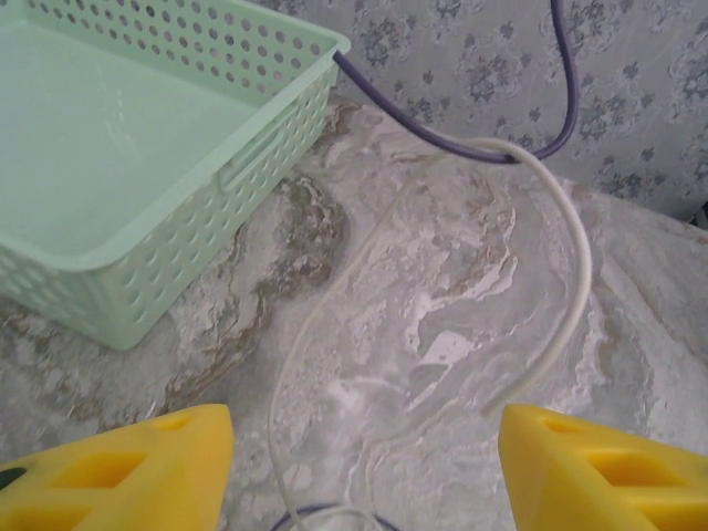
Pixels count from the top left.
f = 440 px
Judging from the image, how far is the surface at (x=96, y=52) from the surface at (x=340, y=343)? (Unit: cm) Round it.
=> 35 cm
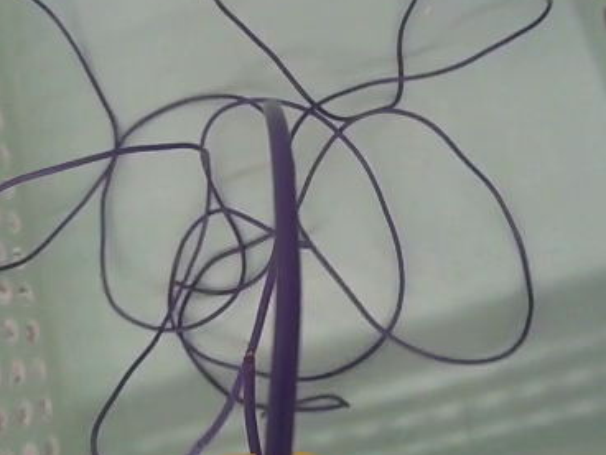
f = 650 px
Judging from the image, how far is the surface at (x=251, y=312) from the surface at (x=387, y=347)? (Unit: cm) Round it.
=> 5 cm
